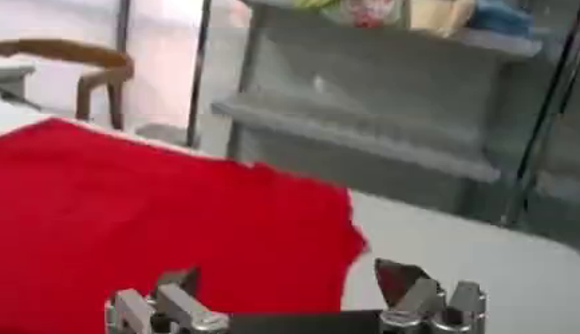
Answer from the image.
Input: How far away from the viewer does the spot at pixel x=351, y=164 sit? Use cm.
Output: 170.5 cm
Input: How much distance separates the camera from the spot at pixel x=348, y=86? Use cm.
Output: 166.5 cm
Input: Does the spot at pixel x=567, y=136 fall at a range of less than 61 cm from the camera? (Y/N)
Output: N
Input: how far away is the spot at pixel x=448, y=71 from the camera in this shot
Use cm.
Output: 157.7 cm
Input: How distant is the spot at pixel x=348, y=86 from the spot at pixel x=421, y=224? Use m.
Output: 1.124 m
